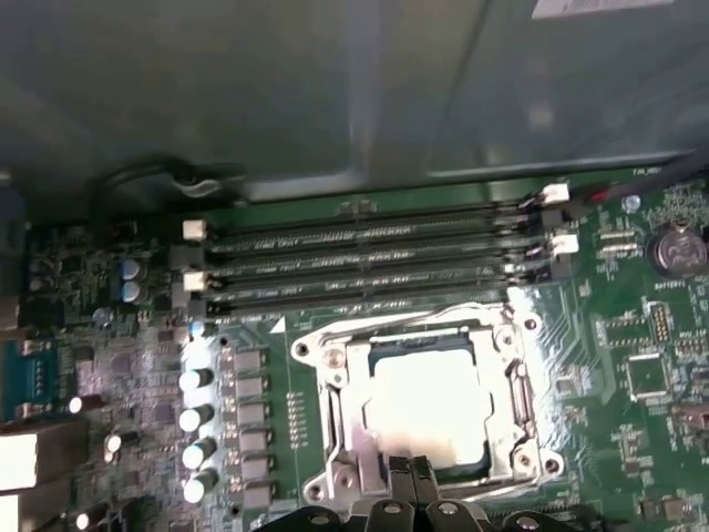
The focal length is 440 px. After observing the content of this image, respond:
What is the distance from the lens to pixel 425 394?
16.9 cm

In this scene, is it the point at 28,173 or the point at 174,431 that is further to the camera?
the point at 174,431

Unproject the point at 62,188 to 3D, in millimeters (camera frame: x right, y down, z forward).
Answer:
(-105, -30, 155)

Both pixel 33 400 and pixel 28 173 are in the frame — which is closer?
pixel 28 173

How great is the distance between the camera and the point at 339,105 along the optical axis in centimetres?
12.5

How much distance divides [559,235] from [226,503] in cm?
16.8

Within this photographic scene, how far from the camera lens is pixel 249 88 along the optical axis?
0.371 ft

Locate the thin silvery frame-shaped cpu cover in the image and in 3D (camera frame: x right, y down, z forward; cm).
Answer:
(425, 337), at (2.8, 2.6, 17.6)

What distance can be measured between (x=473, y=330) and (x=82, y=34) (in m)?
0.153

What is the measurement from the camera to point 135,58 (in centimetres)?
9.6

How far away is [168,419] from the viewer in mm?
175

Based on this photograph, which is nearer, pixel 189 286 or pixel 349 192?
pixel 189 286

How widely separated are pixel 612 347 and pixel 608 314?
14 millimetres

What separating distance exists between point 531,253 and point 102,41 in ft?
0.525

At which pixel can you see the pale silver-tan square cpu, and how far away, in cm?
(425, 408), 16.9 cm

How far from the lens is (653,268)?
0.604 ft

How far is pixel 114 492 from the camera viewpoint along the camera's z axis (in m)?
0.172

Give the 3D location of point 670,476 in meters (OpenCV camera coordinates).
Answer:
(0.126, 0.082, 0.173)

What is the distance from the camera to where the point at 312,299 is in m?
0.179

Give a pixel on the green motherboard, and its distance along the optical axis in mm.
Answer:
(653,376), 179 mm
